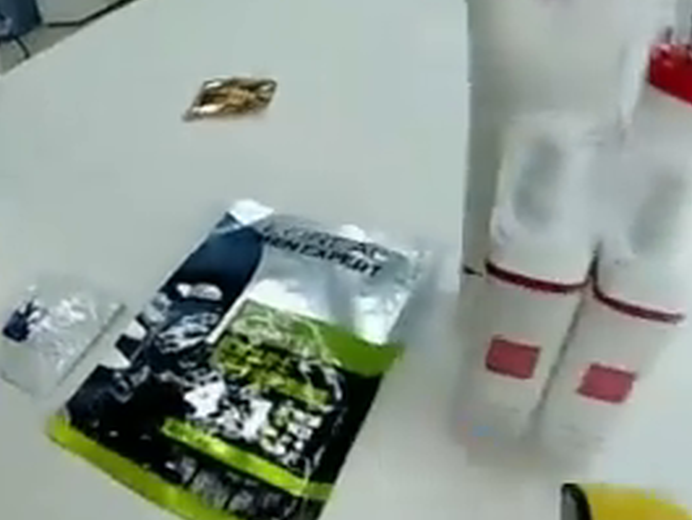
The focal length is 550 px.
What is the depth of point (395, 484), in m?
0.171
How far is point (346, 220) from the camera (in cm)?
27.9
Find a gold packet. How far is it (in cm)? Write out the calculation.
Position in the image: (225, 97)
Edge pixels: (193, 99), (274, 93)
Size in the image = sqrt((274 - 193)**2 + (99 - 93)**2) = 81 px
True size ~ 6.4 cm
Depth = focal length * true size / size in the image = 550 * 6.4 / 81 = 43.5 cm
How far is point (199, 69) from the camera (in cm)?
47.0
